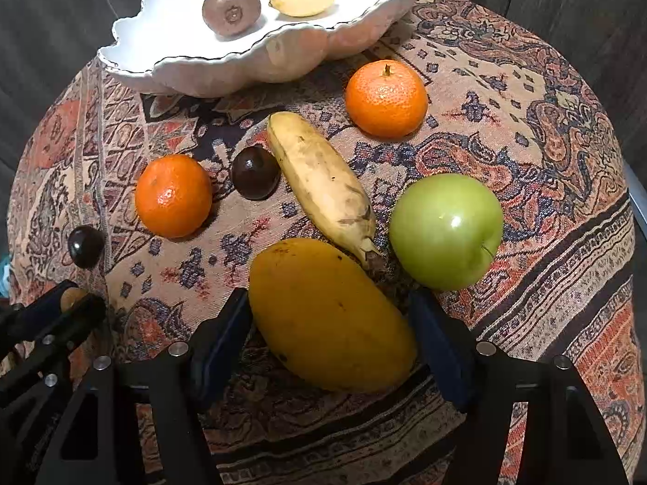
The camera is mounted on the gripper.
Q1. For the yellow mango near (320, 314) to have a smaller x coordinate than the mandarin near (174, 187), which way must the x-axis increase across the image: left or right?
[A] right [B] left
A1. B

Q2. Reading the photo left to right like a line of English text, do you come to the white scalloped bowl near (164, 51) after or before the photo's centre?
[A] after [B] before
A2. B

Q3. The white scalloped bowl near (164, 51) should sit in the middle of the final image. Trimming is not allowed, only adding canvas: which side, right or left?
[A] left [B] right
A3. A

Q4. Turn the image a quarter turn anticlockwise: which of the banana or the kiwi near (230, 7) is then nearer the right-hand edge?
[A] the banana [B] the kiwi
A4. A

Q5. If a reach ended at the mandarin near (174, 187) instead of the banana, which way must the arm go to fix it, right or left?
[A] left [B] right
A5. B

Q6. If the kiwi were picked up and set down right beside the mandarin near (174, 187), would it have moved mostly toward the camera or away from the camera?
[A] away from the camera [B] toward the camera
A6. B

